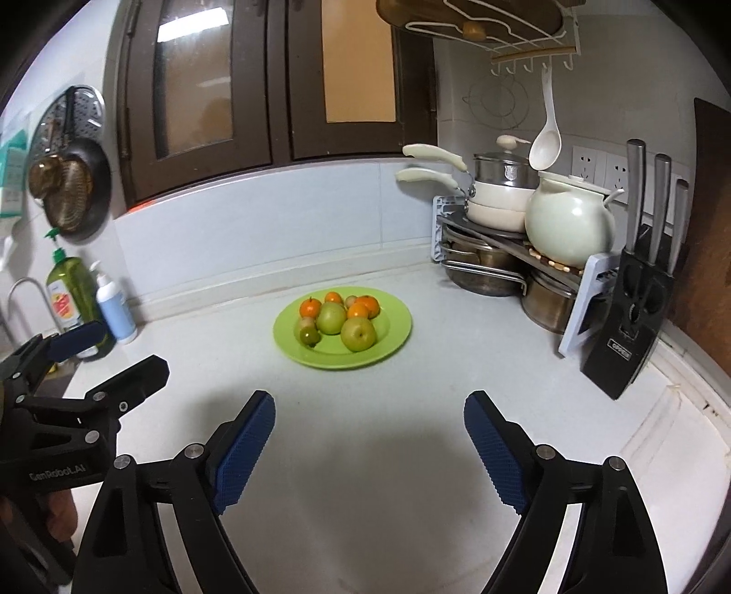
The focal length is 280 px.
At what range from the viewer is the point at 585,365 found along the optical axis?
1.074 ft

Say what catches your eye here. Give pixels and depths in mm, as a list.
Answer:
- green plate [393, 341]: 402 mm
- fruits [336, 318]: 419 mm

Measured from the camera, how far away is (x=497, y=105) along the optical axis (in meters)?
0.44

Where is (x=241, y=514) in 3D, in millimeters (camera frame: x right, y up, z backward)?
(-124, -195, -203)

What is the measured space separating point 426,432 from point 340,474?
0.10 m

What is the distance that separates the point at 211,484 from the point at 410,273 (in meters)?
0.60

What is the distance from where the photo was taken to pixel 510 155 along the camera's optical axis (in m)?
0.43

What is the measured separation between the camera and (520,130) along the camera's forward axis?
0.44 m

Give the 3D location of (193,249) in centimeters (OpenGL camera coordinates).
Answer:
(-36.3, 13.4, -49.0)

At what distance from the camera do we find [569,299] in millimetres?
376

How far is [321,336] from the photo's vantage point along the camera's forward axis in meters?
0.44

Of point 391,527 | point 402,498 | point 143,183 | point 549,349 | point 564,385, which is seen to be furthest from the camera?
point 143,183

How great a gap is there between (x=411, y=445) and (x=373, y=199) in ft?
1.59

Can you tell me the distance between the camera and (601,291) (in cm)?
30.8

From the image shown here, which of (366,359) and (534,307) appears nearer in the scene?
(366,359)

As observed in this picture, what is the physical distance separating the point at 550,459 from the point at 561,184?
0.37 metres

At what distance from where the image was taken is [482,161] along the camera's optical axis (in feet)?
1.50

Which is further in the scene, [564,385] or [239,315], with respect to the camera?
[239,315]
